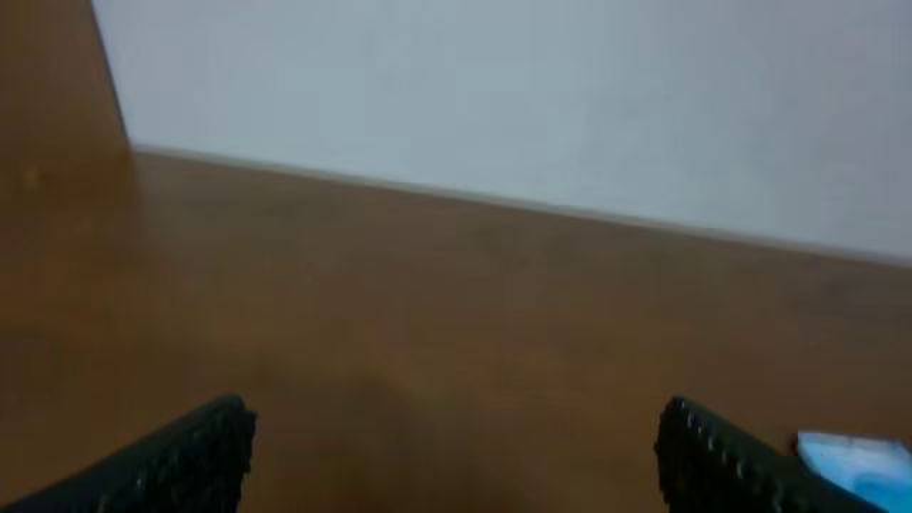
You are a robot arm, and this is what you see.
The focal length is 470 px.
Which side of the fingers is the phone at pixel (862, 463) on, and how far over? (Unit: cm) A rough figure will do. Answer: Roughly 26 cm to the right for the phone at pixel (862, 463).
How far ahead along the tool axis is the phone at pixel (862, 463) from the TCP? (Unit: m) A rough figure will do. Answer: 0.14 m forward.
